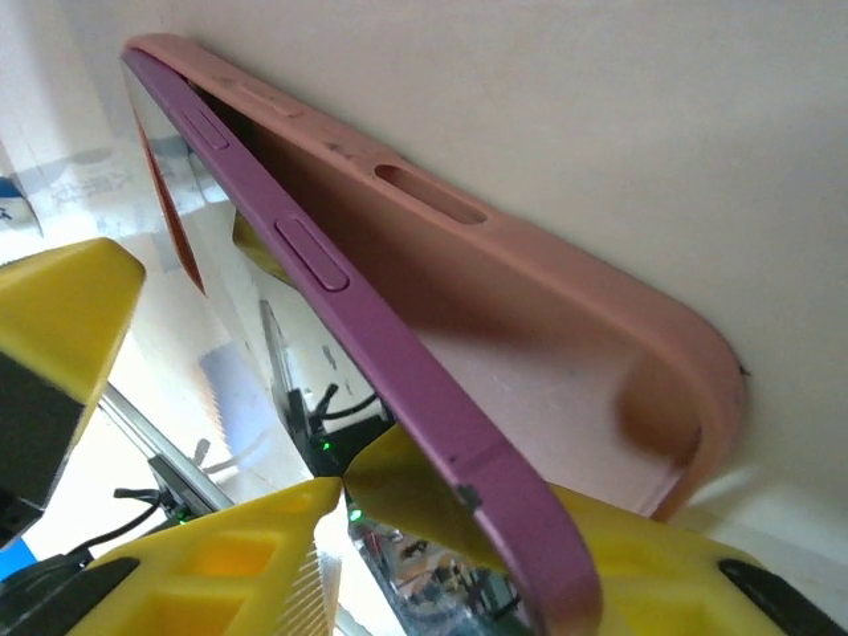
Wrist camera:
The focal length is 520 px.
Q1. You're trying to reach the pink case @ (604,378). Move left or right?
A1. right

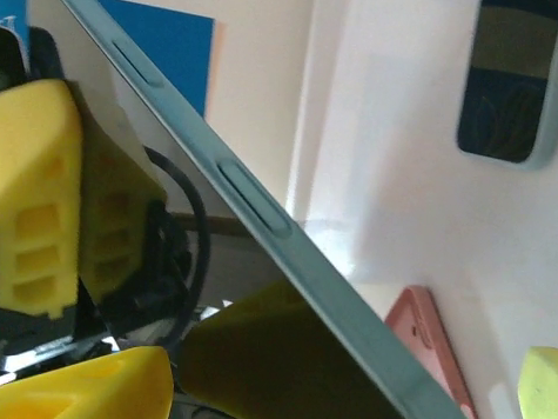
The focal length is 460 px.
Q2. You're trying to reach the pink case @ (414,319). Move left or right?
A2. right

